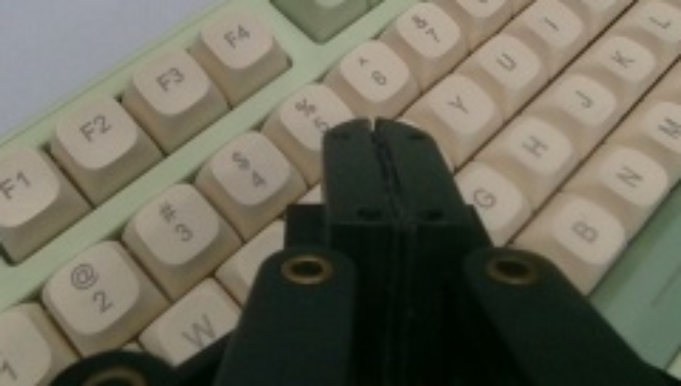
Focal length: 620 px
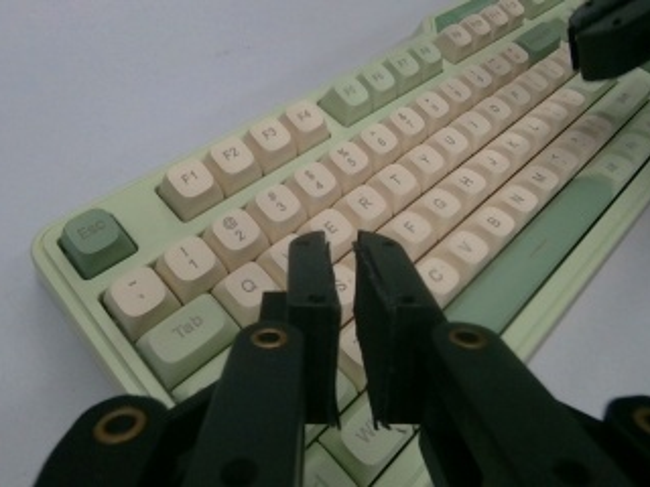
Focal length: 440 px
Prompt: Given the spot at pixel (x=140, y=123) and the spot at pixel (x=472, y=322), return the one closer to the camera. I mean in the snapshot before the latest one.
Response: spot at pixel (x=472, y=322)

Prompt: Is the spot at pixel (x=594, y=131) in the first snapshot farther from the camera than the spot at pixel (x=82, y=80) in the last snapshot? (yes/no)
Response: no

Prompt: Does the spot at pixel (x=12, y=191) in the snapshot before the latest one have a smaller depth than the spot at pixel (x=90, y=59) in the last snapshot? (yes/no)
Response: yes

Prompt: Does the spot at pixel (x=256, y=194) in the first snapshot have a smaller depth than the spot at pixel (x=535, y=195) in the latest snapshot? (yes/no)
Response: yes

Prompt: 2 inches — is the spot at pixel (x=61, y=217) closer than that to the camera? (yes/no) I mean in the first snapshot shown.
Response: no

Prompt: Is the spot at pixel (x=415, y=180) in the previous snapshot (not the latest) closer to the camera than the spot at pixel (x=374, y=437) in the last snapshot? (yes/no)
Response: yes

